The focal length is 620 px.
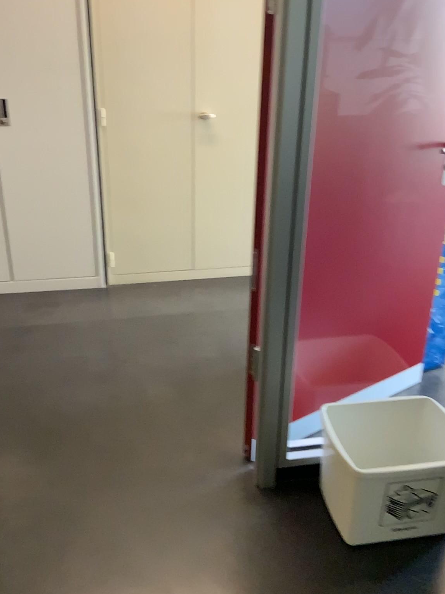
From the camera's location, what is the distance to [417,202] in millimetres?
2362

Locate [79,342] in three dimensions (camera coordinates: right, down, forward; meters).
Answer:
(-0.68, 0.22, 2.98)

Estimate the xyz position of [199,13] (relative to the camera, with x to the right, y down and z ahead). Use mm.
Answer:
(-116, -1417, 3033)

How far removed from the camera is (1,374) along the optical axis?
272cm

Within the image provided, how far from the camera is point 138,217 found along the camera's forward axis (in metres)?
3.44

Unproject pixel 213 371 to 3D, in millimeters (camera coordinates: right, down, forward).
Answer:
(-40, 332, 2800)

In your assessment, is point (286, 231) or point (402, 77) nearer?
point (286, 231)

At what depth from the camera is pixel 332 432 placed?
2.13 m

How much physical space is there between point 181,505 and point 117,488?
9.1 inches

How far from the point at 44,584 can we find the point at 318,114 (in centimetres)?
159

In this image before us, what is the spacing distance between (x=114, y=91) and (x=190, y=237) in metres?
0.92

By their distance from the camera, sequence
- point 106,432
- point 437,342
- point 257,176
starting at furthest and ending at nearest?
1. point 437,342
2. point 106,432
3. point 257,176

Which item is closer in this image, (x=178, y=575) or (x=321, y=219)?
(x=178, y=575)

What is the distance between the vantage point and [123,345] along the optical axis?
2974 mm

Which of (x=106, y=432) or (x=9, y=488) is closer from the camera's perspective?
(x=9, y=488)

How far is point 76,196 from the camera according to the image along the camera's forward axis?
328 centimetres

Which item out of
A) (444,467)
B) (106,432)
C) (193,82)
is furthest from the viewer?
(193,82)

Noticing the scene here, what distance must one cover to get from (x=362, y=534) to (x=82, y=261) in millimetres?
2153

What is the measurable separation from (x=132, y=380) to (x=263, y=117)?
56.4 inches

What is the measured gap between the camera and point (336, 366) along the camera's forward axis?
95.5 inches

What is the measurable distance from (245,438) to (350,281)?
0.68 metres

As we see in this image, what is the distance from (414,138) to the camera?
2200mm

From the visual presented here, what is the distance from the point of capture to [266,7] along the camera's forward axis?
1539mm
